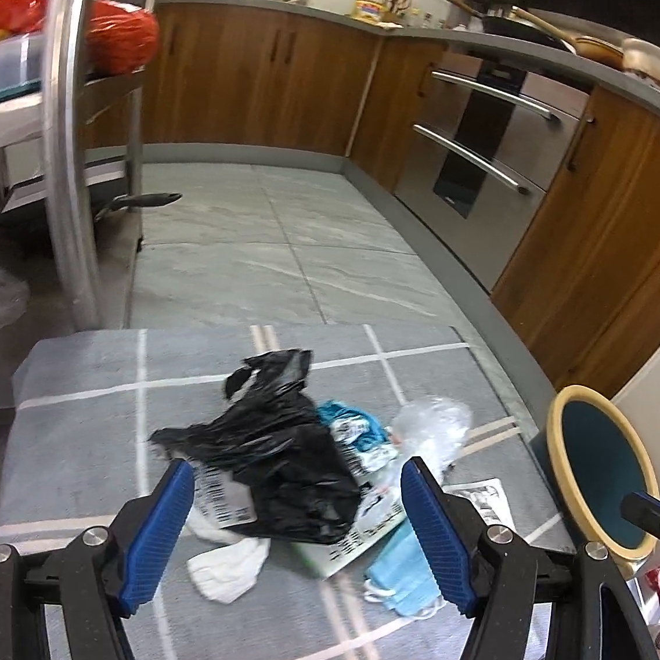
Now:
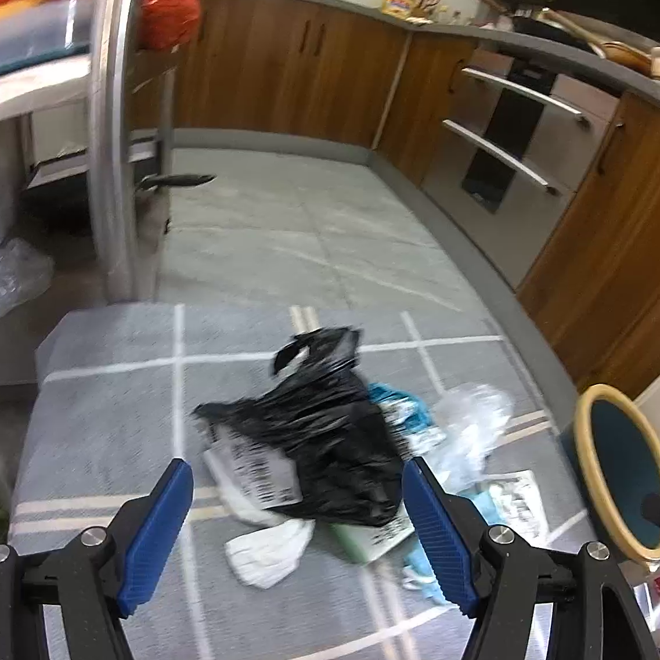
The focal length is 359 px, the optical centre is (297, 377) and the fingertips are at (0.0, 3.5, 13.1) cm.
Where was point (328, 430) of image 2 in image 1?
[274, 453]
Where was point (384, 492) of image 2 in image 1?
[335, 510]
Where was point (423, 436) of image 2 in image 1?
[376, 453]
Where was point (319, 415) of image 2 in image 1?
[266, 439]
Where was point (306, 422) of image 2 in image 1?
[253, 446]
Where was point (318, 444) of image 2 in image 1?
[266, 466]
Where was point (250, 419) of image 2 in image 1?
[202, 444]
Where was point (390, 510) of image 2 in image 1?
[341, 528]
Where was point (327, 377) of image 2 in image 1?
[274, 400]
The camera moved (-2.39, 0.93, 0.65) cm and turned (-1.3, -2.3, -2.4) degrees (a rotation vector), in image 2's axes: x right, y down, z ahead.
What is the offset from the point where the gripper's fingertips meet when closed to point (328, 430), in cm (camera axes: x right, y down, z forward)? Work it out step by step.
Match in image 1: (274, 453)
Lens distortion: small
Without the rotation = (274, 453) rotated by (1.3, 2.3, 2.4) degrees = (286, 444)
Disparity in x = 286 - 328 = -42 px
Pixels from centre = 286 - 297 = -11 px
Depth = (focal length * move right - pixels from centre * move ahead) / disparity = (359 * (-2.39) - (-11) * 0.65) / (-42) = (-858.01 - (-7.15)) / (-42) = -850.86 / (-42) = 20.3 cm
Right of the camera = (x - centre x) * depth / focal length = (328 - 297) * 20.3 / 359 = 1.8 cm
Down from the camera = (y - centre y) * depth / focal length = (430 - 377) * 20.3 / 359 = 3.0 cm
Offset = (right, down, depth) - fingertips = (1.8, 3.0, 20.3) - (0.0, 3.5, 13.1) = (1.8, -0.5, 7.2) cm
If I closed now, would that point be between the fingertips? no
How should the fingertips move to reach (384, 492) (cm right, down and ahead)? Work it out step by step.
Match in image 1: (335, 510)
Lens distortion: too large to triangulate
Depth ≈ 20.7 cm
Right of the camera ≈ 5.3 cm
Down from the camera ≈ 7.1 cm
Offset = (right, down, depth) - fingertips = (5.3, 7.1, 20.7) - (0.0, 3.5, 13.1) = (5.3, 3.6, 7.6) cm
If I closed now, would that point be between the fingertips? no
